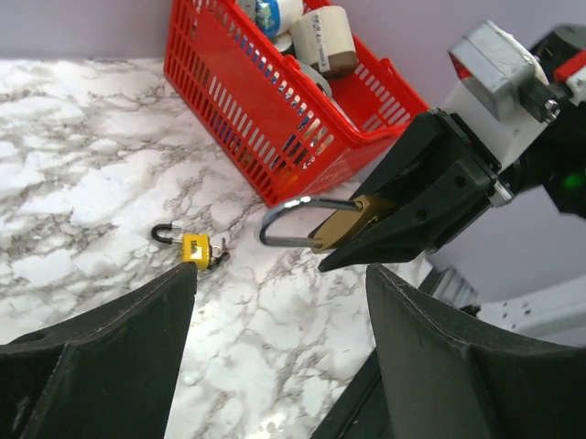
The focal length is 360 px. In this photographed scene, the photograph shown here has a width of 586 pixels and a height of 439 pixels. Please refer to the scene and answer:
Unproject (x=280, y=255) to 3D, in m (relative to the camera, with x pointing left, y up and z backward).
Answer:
(0.025, -0.054, -0.609)

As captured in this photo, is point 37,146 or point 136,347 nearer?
point 136,347

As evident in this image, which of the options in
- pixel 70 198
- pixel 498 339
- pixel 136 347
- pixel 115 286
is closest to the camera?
pixel 498 339

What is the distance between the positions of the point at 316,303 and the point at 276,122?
29.8 centimetres

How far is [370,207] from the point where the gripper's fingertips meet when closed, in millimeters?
108

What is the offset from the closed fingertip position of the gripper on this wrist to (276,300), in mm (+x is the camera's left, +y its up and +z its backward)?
(24, -99, -403)

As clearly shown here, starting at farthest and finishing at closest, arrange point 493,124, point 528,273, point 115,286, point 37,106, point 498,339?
1. point 528,273
2. point 37,106
3. point 115,286
4. point 493,124
5. point 498,339

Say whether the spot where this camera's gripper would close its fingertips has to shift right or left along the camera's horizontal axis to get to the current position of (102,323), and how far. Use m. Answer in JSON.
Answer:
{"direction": "left", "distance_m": 0.039}

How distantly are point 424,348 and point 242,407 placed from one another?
1.363 feet

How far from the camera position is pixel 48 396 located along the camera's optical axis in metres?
0.06

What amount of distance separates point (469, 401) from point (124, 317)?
7.8cm

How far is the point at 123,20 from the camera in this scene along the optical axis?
623 millimetres

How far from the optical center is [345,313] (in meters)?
0.61

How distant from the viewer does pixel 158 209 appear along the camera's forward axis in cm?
53.3

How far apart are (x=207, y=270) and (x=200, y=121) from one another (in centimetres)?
31.8

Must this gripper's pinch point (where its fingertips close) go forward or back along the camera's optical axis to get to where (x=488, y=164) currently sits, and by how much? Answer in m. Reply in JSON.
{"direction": "forward", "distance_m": 0.071}

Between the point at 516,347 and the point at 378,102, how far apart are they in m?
0.75

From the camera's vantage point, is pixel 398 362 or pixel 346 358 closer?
pixel 398 362

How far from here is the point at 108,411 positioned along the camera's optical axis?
0.08 metres

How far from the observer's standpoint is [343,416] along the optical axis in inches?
19.82

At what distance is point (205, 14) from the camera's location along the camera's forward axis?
1.854 ft

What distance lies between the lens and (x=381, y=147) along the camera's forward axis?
637 millimetres

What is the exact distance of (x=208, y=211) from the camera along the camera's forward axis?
0.58 metres

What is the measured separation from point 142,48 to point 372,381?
0.74 metres

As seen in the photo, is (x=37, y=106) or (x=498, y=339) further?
(x=37, y=106)

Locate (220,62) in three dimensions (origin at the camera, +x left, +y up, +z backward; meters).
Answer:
(0.124, 0.266, -0.587)

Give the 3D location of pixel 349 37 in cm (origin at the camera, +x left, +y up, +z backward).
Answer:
(-10.2, 35.4, -67.8)
